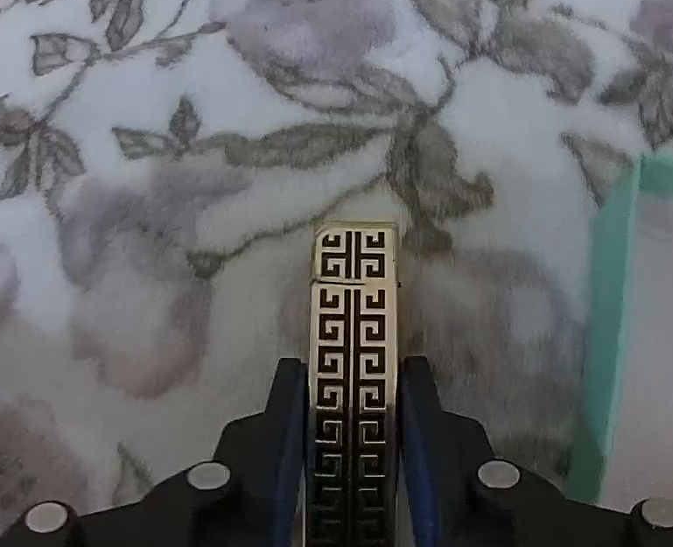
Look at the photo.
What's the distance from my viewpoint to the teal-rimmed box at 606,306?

around 116 mm

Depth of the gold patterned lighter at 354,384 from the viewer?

around 117 mm

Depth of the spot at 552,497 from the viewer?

around 74 mm

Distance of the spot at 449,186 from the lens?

around 147 mm

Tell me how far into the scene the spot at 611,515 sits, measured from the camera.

around 73 mm

